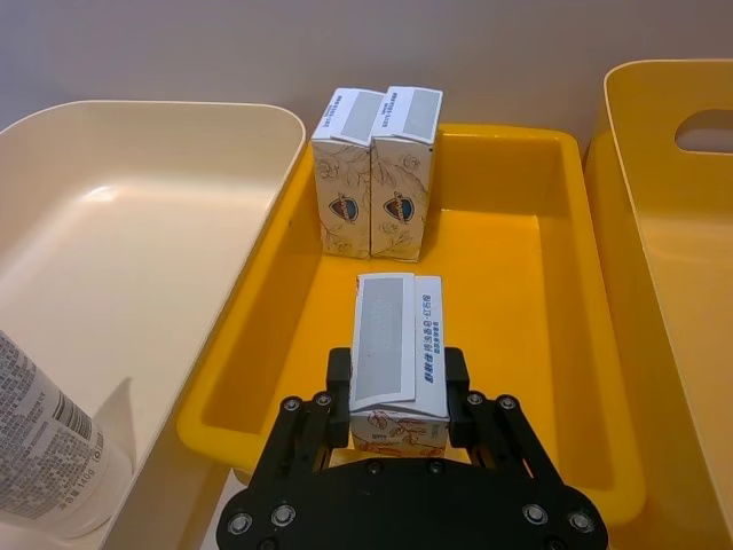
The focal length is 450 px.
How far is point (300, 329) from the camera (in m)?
0.294
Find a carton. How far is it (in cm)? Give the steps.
Position in the image: (397, 407)
Endpoints: (353, 365), (443, 365)
Size in pixels = 443 - 353 = 90 px
Actual size ≈ 3.1 cm
Distance = focal length · actual size / size in pixels = 450 · 3.1 / 90 = 15.5 cm
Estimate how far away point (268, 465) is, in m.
0.126
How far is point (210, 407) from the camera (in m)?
0.190
